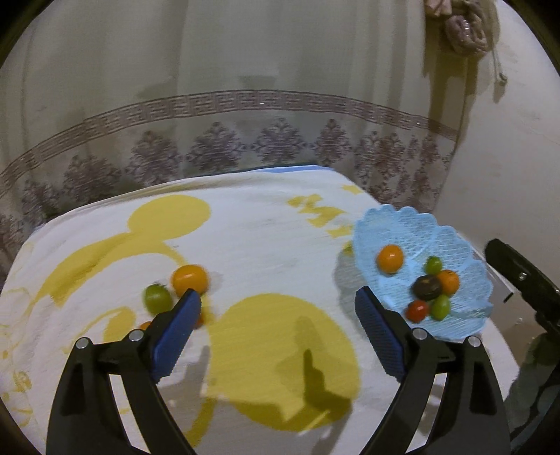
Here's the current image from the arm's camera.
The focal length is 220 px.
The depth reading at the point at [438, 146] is 678 millimetres.
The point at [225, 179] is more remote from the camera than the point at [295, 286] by 163 millimetres.
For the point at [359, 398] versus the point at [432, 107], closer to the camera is the point at [359, 398].
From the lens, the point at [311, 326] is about 204 millimetres away.
